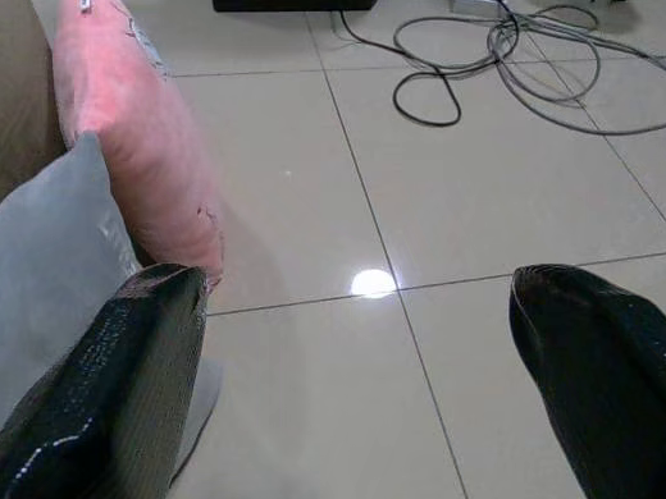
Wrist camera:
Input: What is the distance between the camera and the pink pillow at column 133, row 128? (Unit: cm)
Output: 48.2
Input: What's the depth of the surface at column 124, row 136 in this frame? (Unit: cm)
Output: 47.1
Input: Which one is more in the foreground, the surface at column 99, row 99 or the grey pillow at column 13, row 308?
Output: grey pillow at column 13, row 308
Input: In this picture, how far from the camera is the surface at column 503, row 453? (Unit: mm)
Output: 683
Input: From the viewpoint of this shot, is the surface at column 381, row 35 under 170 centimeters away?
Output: yes
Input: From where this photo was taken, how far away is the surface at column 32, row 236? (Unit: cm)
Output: 36.4
